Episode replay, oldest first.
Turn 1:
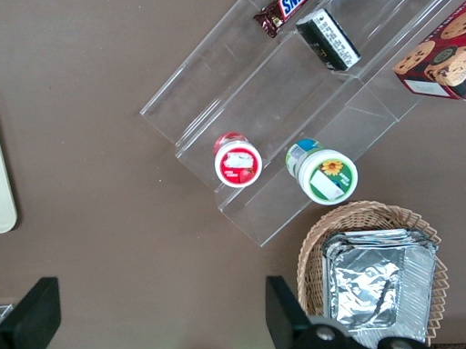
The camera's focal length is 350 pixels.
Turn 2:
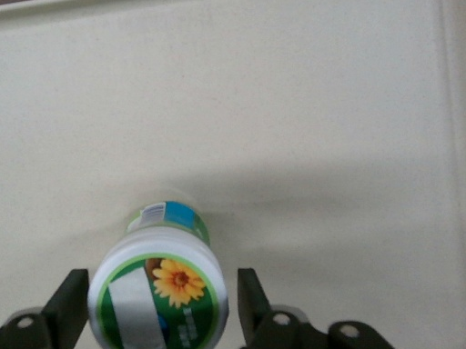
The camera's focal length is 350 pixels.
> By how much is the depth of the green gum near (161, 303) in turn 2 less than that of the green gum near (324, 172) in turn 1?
21.5 cm
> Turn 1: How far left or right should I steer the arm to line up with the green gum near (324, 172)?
14.6 cm to the right
